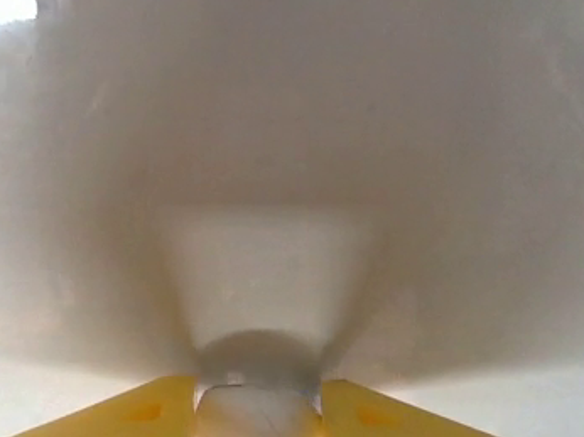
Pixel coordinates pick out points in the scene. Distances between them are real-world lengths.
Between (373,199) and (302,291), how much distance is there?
1.7cm

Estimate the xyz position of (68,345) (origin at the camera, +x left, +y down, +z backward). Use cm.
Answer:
(3.0, 1.7, -8.9)

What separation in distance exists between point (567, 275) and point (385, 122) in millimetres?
34

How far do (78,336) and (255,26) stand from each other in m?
0.053

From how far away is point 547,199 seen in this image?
0.071m

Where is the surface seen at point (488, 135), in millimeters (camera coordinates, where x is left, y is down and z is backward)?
(-19, -8, -64)

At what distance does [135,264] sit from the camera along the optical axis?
77 mm

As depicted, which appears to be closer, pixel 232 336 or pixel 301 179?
pixel 301 179

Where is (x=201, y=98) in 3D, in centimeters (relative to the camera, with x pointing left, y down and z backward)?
(0.8, -1.1, -5.9)

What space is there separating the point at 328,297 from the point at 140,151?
3.1 centimetres

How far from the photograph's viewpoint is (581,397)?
0.104m

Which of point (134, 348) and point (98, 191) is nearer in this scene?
point (98, 191)

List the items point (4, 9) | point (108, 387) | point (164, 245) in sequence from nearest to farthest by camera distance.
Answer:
1. point (4, 9)
2. point (164, 245)
3. point (108, 387)

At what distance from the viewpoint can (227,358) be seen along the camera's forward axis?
0.093 meters

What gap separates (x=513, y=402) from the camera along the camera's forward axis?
4.10 inches

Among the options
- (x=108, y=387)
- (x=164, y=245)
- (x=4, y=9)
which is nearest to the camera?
(x=4, y=9)

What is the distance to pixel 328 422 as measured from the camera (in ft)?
0.260

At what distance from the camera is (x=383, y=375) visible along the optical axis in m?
0.097

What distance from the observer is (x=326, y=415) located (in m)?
0.081

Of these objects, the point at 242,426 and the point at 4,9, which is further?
the point at 242,426

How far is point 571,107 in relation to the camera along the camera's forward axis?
0.203ft

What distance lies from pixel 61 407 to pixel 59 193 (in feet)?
0.157
